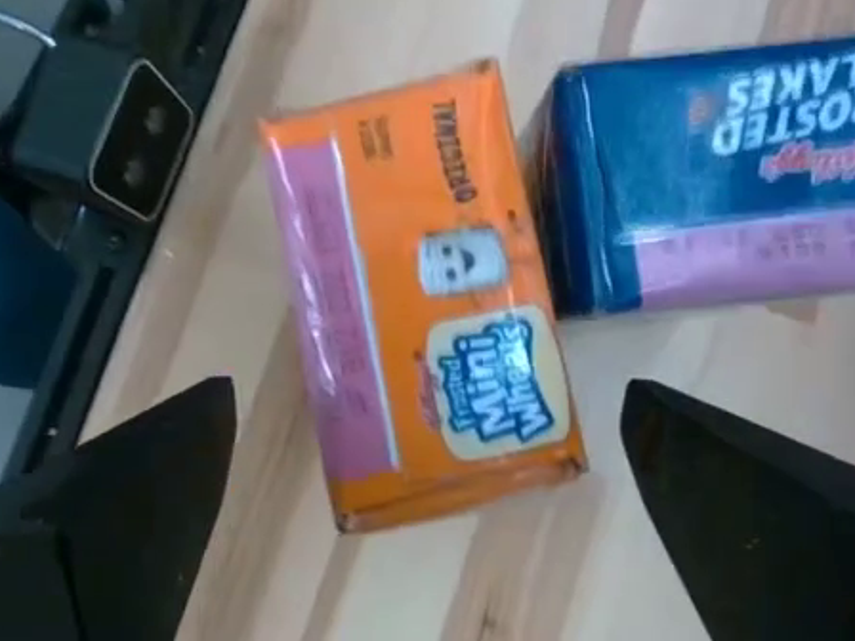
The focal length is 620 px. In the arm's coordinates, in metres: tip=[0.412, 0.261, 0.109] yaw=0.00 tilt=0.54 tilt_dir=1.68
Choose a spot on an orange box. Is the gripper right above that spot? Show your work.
Orange box: at (424, 393)
Going straight down, the gripper lands at: (430, 405)
Gap right in the image ≈ -0.001 m
Gap up in the image ≈ 0.001 m
Image right, in the arm's axes = (cos(yaw), sin(yaw)) = (cos(0.00), sin(0.00)) = (1.000, 0.000)
Image up, in the arm's axes = (-sin(yaw), cos(yaw)) = (0.000, 1.000)
Move = gap right × image right + gap up × image up = -0.001 × (1.000, 0.000) + 0.001 × (0.000, 1.000) = (-0.001, 0.001) m
Target = tip + move = (0.412, 0.261) + (-0.001, 0.001) = (0.411, 0.262) m
Distance to move = √((-0.001)² + 0.001²) = 0.001 m
Lined up (within 0.02 m)? 0.001 < 0.02, so yes
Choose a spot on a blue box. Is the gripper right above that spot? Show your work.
Blue box: at (768, 165)
Going straight down, the gripper lands at: (430, 405)
Gap right in the image ≈ 0.054 m
Gap up in the image ≈ 0.037 m
Image right, in the arm's axes = (cos(yaw), sin(yaw)) = (cos(0.00), sin(0.00)) = (1.000, 0.000)
Image up, in the arm's axes = (-sin(yaw), cos(yaw)) = (0.000, 1.000)
Move = gap right × image right + gap up × image up = 0.054 × (1.000, 0.000) + 0.037 × (0.000, 1.000) = (0.054, 0.037) m
Target = tip + move = (0.412, 0.261) + (0.054, 0.037) = (0.466, 0.298) m
Distance to move = √(0.054² + 0.037²) = 0.065 m
Lined up (within 0.02 m)? 0.065 ≥ 0.02, so no
